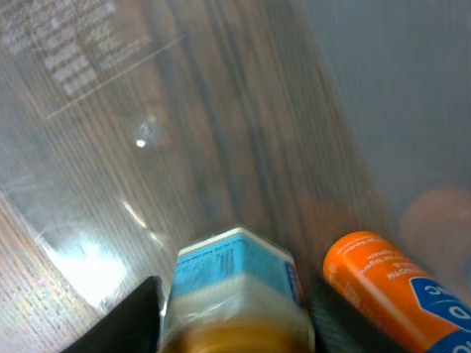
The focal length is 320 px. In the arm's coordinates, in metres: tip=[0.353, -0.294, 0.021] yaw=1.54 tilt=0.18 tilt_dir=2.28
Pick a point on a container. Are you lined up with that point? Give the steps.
Container: at (421, 315)
Where the gripper would land: (224, 241)
Error right in the image: about 0.049 m
Error up in the image: about 0.001 m
Image right, in the arm's axes = (cos(yaw), sin(yaw)) = (cos(1.54), sin(1.54)) = (0.031, 1.000)
Image up, in the arm's axes = (-sin(yaw), cos(yaw)) = (-1.000, 0.031)
Move = error right * image right + error up * image up = 0.049 * (0.031, 1.000) + 0.001 * (-1.000, 0.031) = (0.001, 0.049) m
New position = tip + move = (0.353, -0.294) + (0.001, 0.049) = (0.354, -0.245) m
Length of the move = sqrt(0.001^2 + 0.049^2) = 0.049 m
Lined up (within 0.02 m)? 0.049 >= 0.02, so no
